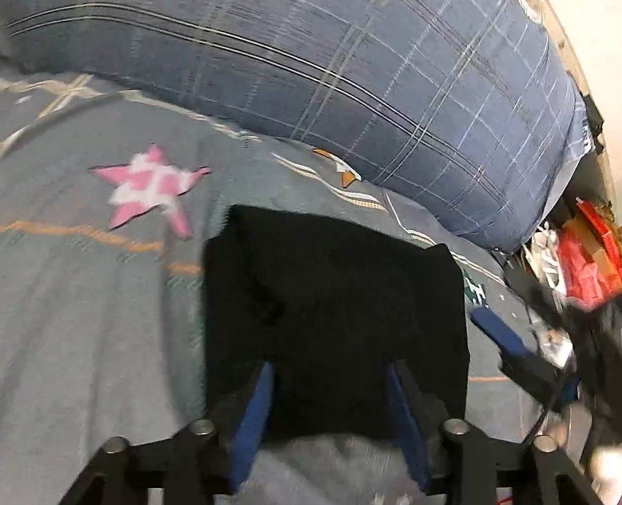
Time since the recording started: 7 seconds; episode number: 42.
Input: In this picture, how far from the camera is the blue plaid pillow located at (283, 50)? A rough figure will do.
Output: ~29 centimeters.
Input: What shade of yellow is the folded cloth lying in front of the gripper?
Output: The cloth is black, not yellow.
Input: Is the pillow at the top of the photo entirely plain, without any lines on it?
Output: No, the pillow has a pattern of lines on it.
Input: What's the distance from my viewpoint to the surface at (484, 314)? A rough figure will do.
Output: ~20 centimeters.
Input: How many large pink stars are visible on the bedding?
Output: There is one large pink star visible on the bedding.
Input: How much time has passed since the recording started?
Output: 7 seconds.
